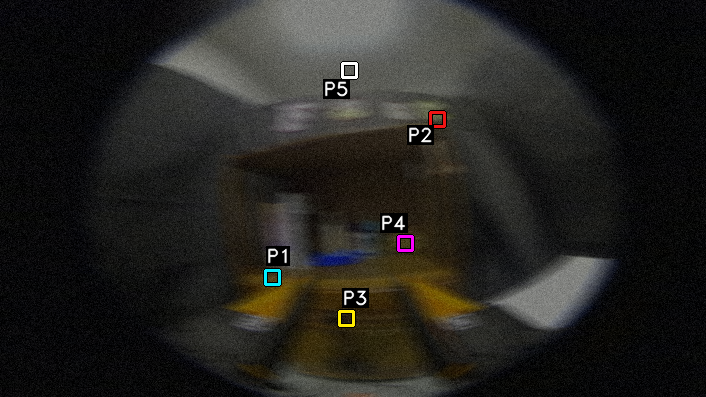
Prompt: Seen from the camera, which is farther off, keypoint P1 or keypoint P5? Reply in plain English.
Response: Of the two, keypoint P1 and keypoint P5, the farther is keypoint P5.

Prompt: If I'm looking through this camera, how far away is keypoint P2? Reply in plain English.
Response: In camera coordinates, keypoint P2 has a depth of 135.9 centimeters.

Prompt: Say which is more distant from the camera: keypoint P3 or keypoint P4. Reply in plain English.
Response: When keypoint P3 and keypoint P4 are compared by camera distance, the farther is keypoint P4.

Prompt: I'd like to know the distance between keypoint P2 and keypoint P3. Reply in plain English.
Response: The estimated distance from keypoint P3 to keypoint P2 is 174.9 centimeters.

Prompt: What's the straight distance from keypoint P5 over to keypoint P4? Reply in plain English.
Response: The direct distance between keypoint P5 and keypoint P4 works out to 291.0 centimeters.

